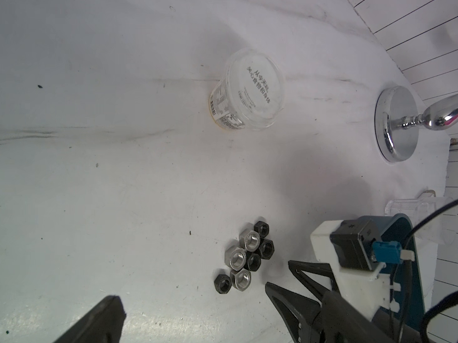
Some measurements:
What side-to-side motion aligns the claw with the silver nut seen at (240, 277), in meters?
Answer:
right by 0.030 m
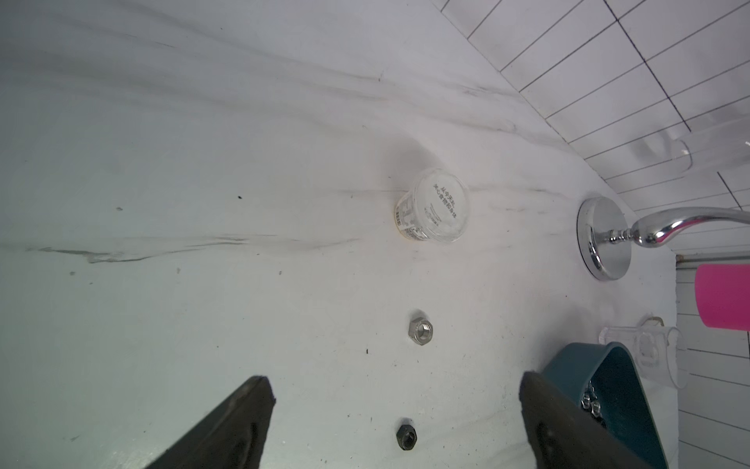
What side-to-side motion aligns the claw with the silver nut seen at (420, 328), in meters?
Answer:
right by 0.037 m
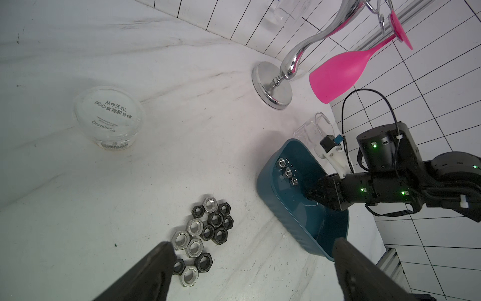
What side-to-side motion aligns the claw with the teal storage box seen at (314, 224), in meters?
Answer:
right by 0.165 m
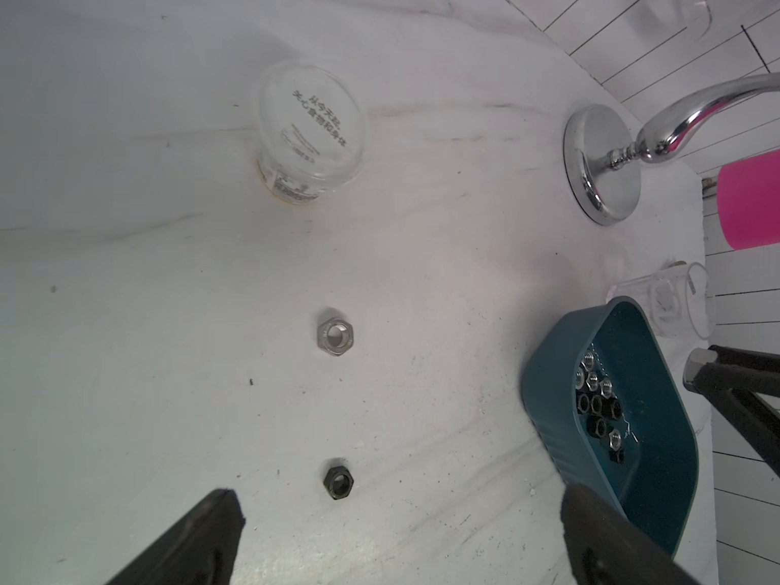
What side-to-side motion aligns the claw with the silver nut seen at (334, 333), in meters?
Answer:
left by 0.041 m
